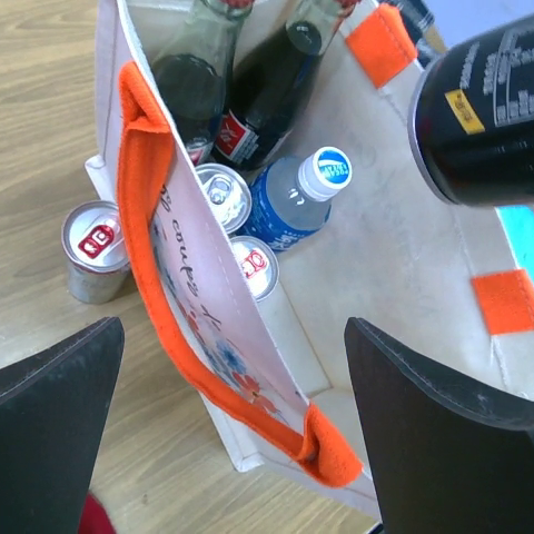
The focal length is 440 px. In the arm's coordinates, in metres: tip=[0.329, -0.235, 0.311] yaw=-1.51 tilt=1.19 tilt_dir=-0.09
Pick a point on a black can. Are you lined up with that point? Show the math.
Black can: at (515, 99)
Where the gripper would land if it went straight down: (133, 374)
Error right in the image: about 0.051 m
Error up in the image: about 0.051 m
Image right, in the arm's axes = (cos(yaw), sin(yaw)) = (cos(-1.51), sin(-1.51)) = (0.061, -0.998)
Image up, in the arm's axes = (-sin(yaw), cos(yaw)) = (0.998, 0.061)
Move = error right * image right + error up * image up = 0.051 * (0.061, -0.998) + 0.051 * (0.998, 0.061) = (0.054, -0.048) m
New position = tip + move = (0.329, -0.235) + (0.054, -0.048) = (0.383, -0.283) m
Distance to move = sqrt(0.054^2 + (-0.048)^2) = 0.072 m
Lined up (within 0.02 m)? 0.072 >= 0.02, so no
